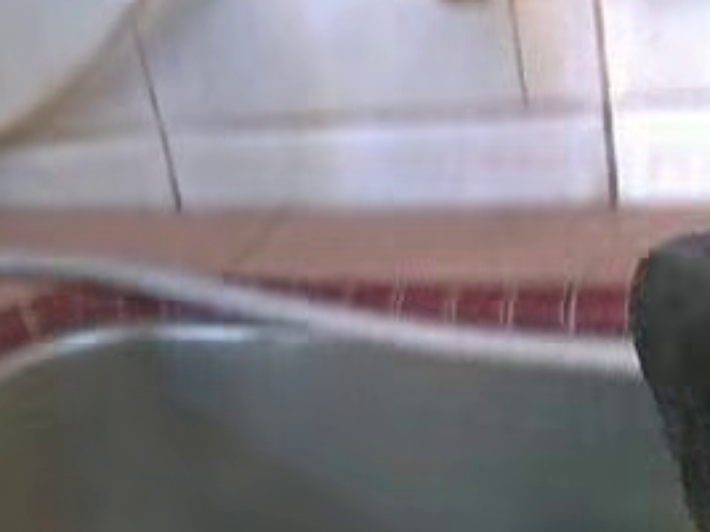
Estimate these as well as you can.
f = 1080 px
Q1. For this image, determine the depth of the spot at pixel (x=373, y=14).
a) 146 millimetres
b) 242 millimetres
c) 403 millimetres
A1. c

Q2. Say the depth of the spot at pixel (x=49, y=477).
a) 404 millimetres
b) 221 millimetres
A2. a

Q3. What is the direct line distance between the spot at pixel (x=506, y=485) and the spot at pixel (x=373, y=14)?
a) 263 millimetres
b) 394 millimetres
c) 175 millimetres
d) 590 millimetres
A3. c

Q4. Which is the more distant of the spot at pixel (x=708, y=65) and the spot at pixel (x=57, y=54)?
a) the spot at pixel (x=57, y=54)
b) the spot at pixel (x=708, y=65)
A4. a

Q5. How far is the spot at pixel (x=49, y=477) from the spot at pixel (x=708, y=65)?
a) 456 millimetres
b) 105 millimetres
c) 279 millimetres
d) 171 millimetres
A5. c

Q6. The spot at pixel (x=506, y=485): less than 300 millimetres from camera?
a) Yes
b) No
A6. b

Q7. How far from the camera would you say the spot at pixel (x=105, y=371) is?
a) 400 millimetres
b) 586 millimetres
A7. a

